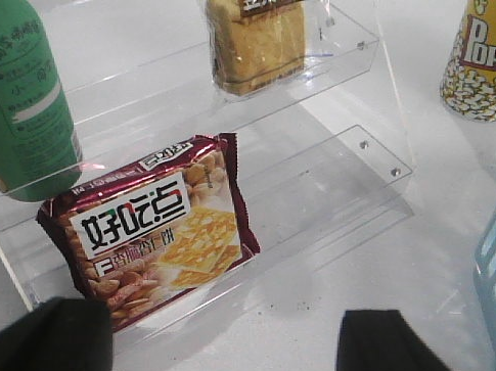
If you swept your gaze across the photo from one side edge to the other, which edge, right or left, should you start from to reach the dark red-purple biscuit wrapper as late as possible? Right
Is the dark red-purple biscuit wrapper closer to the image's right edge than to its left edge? No
